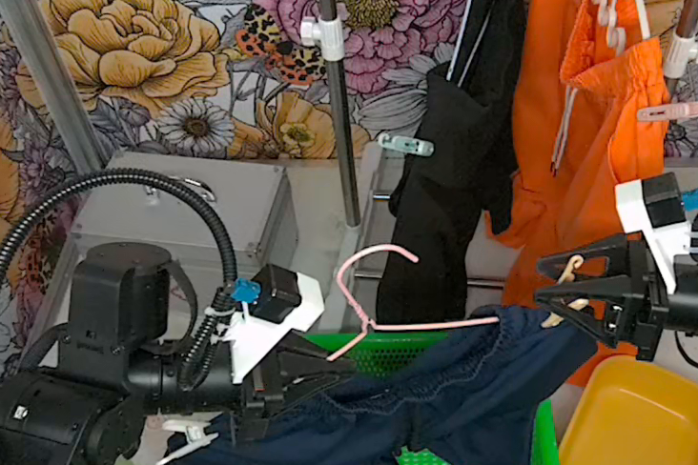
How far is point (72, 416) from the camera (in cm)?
44.5
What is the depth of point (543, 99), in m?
0.998
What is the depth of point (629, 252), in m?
0.605
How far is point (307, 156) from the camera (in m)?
1.272
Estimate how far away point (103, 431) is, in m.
0.453
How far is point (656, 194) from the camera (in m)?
0.542
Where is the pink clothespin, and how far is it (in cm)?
(649, 112), 67.5 cm
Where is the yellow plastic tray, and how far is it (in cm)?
(642, 440), 93.0 cm
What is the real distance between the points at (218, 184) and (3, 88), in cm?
33.3
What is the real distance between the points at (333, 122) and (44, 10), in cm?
47.4
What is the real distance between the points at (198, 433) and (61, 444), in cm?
19.0
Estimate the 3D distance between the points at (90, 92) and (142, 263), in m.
0.768
